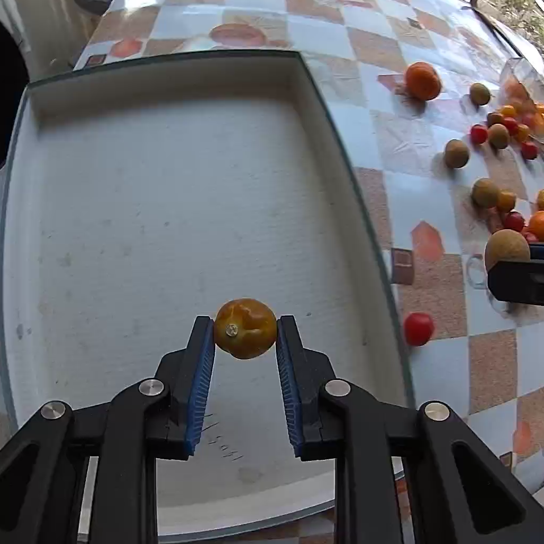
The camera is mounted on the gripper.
Stitching this image onto the left end of a panorama, would the white tray near (158,177) sit nearer the stitch line than the far edge?
a) no
b) yes
a
Want the white tray near (158,177) closer to the image centre? Push it from which side, left or right?
a) left
b) right
a
Which side of the brown fruit near (506,249), left or right from the camera's view, is farther from the yellow-orange tomato near (245,327) for a hand to reach in?
a) right
b) left
a
